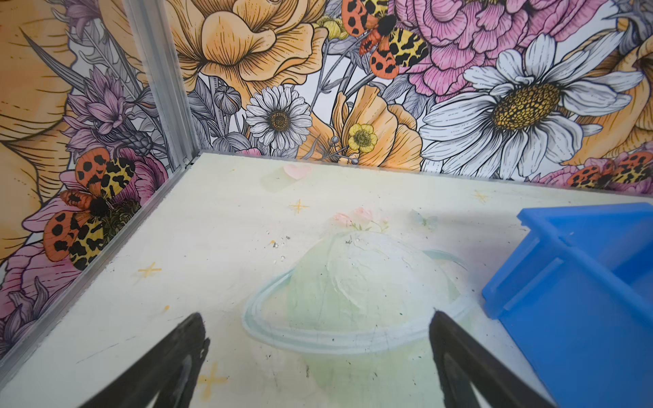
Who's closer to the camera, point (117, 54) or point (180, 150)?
point (117, 54)

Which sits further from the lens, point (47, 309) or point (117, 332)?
point (47, 309)

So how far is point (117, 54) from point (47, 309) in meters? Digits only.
0.312

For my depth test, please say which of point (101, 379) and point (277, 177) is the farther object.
point (277, 177)

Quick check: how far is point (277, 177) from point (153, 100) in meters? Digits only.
0.247

